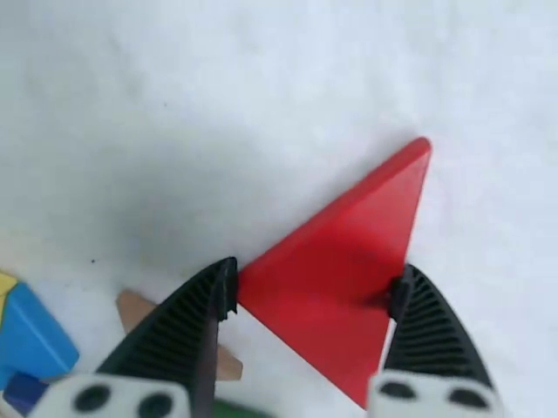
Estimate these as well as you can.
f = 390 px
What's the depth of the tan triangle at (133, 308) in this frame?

Depth: 0.124 metres.

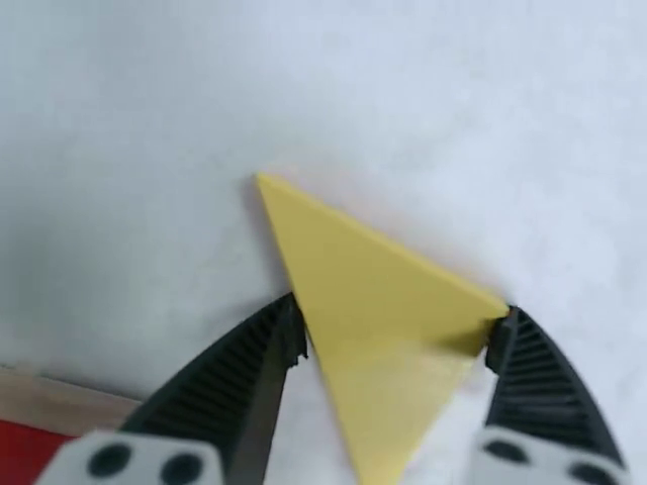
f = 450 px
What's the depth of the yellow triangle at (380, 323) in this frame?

Depth: 0.117 metres.

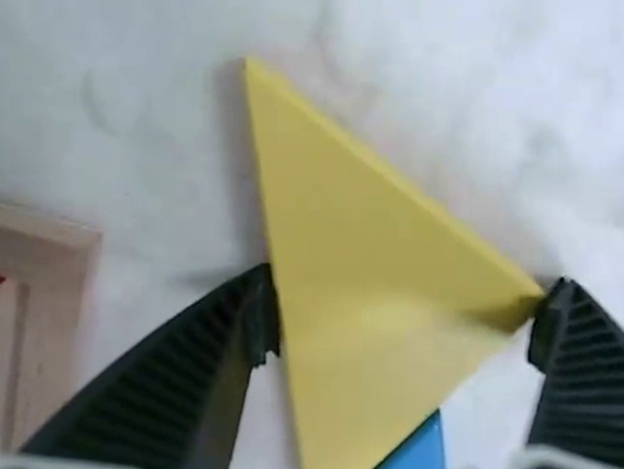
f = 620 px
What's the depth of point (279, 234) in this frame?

Depth: 0.114 metres.

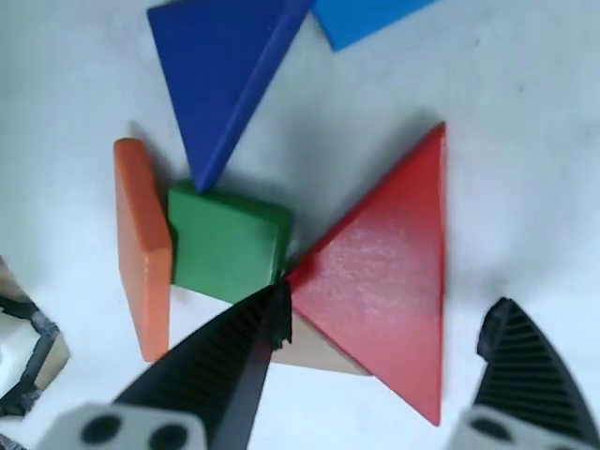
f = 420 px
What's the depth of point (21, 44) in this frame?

Depth: 0.139 metres.

